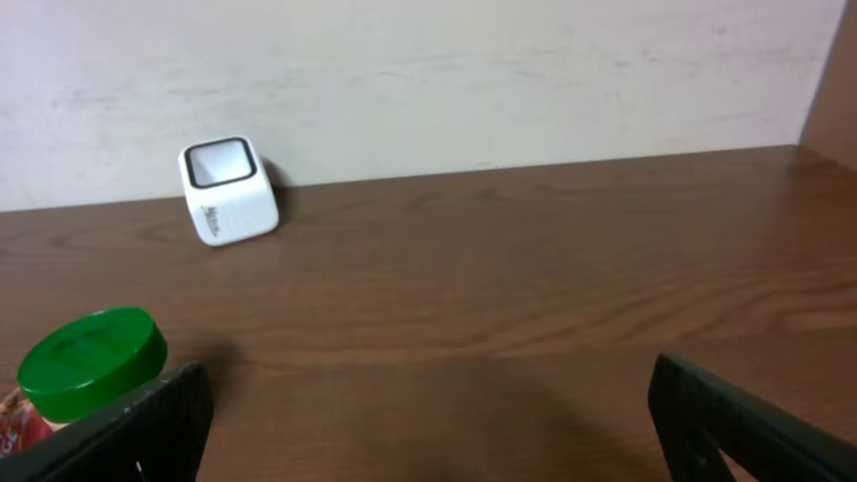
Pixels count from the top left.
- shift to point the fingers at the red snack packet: left 0.252 metres; down 0.149 metres
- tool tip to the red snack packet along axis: 0.124 metres
